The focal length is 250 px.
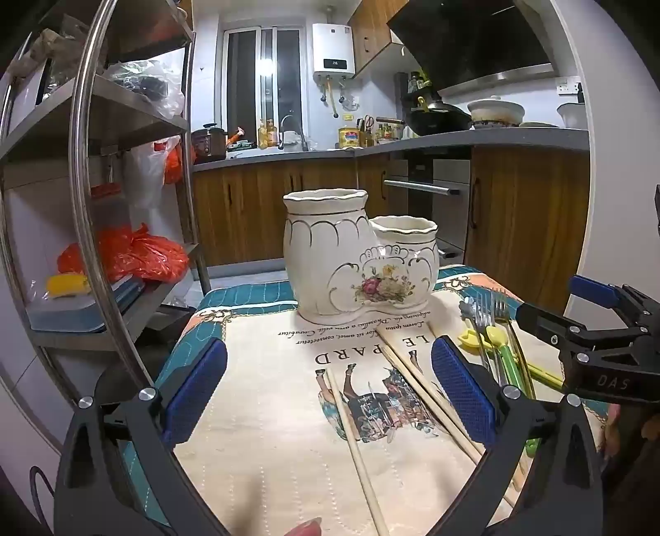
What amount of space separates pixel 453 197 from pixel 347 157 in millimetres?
986

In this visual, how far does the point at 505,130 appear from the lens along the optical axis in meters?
0.422

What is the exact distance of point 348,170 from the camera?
157.8 cm

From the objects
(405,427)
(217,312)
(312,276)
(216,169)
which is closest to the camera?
(405,427)

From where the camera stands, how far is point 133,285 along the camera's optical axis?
1.331ft

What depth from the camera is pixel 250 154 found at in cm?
182.7

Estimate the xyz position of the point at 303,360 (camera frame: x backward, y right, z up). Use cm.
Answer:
(-21.5, -2.1, -7.9)

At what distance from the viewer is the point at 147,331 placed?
0.653m

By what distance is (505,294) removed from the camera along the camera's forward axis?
292 mm

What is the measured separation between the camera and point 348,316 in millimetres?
264

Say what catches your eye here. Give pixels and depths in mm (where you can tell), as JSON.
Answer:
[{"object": "printed cloth", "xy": [289, 412], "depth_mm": 159}, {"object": "metal shelf rack", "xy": [80, 165]}, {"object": "cream twin-pot ceramic utensil holder", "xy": [355, 264], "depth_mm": 234}]

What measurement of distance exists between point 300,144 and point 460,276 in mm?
1838

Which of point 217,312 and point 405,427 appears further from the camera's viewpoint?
point 217,312

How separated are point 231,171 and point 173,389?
1597 mm

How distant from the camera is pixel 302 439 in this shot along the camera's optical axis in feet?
0.453

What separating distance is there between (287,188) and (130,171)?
0.985 m

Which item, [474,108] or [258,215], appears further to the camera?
[258,215]

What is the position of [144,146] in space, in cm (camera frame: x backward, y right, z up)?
(-65.5, -65.7, 44.6)
